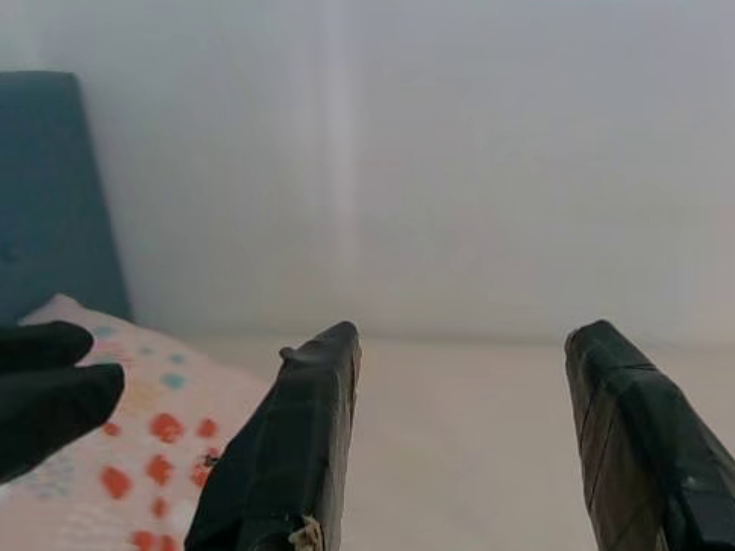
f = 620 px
| range to the spot at pixel (149, 90) (inches) | 35.8 |
| camera range to the spot at pixel (637, 386) (inches) | 3.0 |
| camera range to the spot at pixel (18, 109) (inches) | 31.9 |
| the spot at pixel (70, 391) range from camera (inches) | 7.9 |
